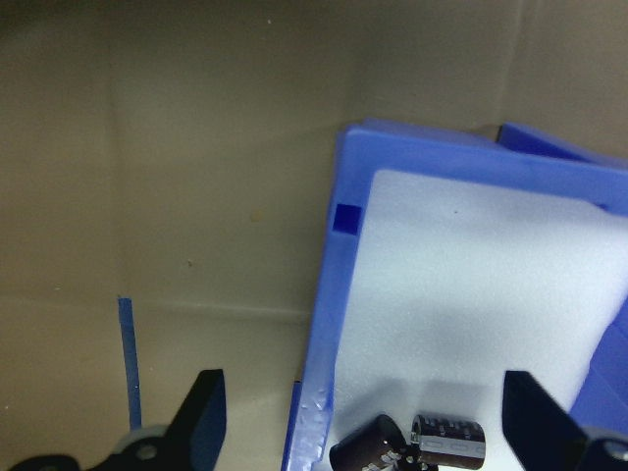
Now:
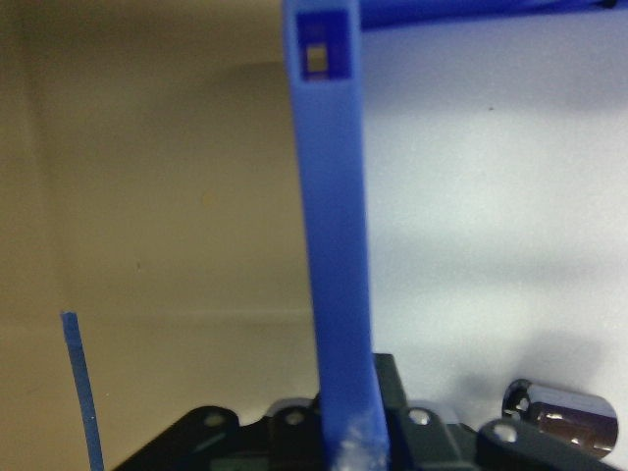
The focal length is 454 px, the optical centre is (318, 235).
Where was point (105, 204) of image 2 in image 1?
[166, 210]
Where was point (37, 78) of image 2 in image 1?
[117, 98]
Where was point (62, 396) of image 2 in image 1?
[111, 367]
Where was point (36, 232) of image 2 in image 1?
[103, 228]
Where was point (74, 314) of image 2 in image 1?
[129, 300]
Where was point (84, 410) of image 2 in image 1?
[130, 380]
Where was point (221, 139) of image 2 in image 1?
[273, 165]
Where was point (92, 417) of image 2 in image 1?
[136, 386]
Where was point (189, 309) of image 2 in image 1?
[230, 305]
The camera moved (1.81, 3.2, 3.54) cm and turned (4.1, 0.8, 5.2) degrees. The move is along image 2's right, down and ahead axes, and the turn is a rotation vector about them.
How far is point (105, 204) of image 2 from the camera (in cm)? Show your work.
Same point in image 1: (166, 210)
Lens distortion: small
With the camera's turn undone = (166, 210) rotated by (-4.1, -0.8, -5.2) degrees = (159, 257)
Disparity in x = 159 - 105 = 54 px
Pixels from centre = 159 - 318 = -159 px
Depth = (focal length * move right - pixels from centre * move ahead) / disparity = (454 * 1.81 - (-159) * 3.54) / 54 = (821.74 - (-562.86)) / 54 = 1384.6 / 54 = 25.6 cm
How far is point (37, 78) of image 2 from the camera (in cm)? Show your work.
Same point in image 1: (117, 98)
Lens distortion: small
With the camera's turn undone = (117, 98) rotated by (-4.1, -0.8, -5.2) degrees = (103, 151)
Disparity in y = 151 - 78 = 73 px
Pixels from centre = 151 - 235 = -84 px
Depth = (focal length * move down - pixels from centre * move ahead) / disparity = (454 * 3.2 - (-84) * 3.54) / 73 = (1452.8 - (-297.36)) / 73 = 1750.16 / 73 = 24.0 cm
